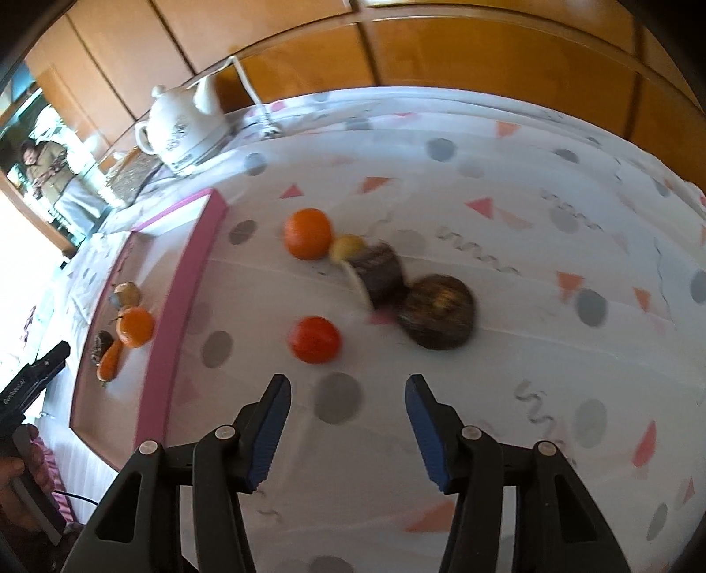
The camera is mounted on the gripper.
Question: If a card slides sideways across the lens and the dark round fruit @ (437, 313) is still visible after the red fruit @ (314, 339) is hidden, which side did the card come from, left or right?
Answer: left

Question: To get the dark round fruit @ (437, 313) sliding away from the red fruit @ (314, 339), which side of it do I hit, left or right, camera view?
Answer: left

Question: Suppose the photo fades out column by column, beginning on the right. Is the pink-rimmed box @ (163, 257) gone before the middle of the picture?
Answer: no

Question: Nudging the pink-rimmed box @ (163, 257) so it sits nearer the image's vertical centre line means moving it which way, right or left?
Answer: right

